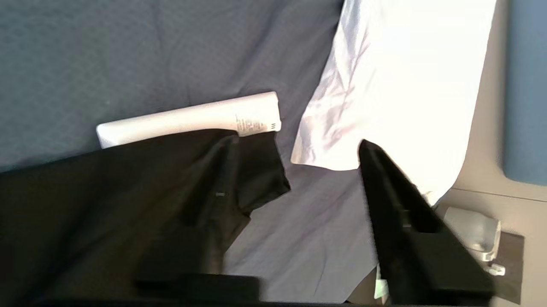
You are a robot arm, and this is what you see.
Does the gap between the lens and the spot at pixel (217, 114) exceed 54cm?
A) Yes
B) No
B
